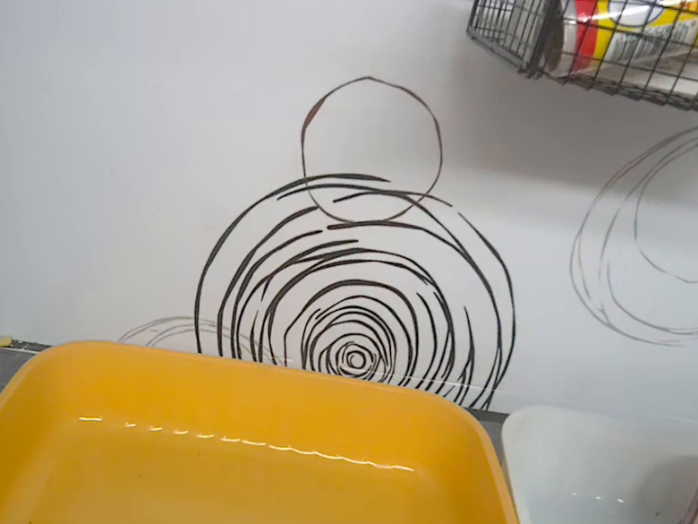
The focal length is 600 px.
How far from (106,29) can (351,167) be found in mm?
228

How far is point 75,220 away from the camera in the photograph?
54.6 cm

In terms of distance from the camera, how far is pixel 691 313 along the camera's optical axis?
605mm

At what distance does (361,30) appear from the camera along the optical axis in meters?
0.502

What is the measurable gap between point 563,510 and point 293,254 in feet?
1.009

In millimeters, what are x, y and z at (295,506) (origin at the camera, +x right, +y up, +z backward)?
(-41, -175, -437)

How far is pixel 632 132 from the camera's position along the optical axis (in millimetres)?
544

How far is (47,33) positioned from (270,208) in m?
0.227

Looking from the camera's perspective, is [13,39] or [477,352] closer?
[13,39]

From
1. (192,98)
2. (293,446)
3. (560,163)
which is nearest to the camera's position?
(293,446)

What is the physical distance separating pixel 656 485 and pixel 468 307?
20.7 centimetres

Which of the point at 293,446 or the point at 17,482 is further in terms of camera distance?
the point at 293,446

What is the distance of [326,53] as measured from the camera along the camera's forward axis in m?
0.507

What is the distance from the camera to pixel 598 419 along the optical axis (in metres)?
0.494

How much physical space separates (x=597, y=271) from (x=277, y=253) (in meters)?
0.294

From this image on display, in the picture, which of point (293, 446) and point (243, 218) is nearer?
point (293, 446)

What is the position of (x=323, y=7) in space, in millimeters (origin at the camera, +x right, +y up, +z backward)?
(-24, 180, -493)

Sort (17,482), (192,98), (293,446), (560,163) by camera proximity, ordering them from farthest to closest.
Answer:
(560,163) > (192,98) > (293,446) > (17,482)

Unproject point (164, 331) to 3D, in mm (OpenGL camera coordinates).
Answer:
(-189, -67, -588)

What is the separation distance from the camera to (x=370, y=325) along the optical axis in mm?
598

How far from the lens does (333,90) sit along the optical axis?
51.9 centimetres

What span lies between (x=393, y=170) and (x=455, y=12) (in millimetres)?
120

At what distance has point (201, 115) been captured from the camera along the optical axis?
1.707 ft
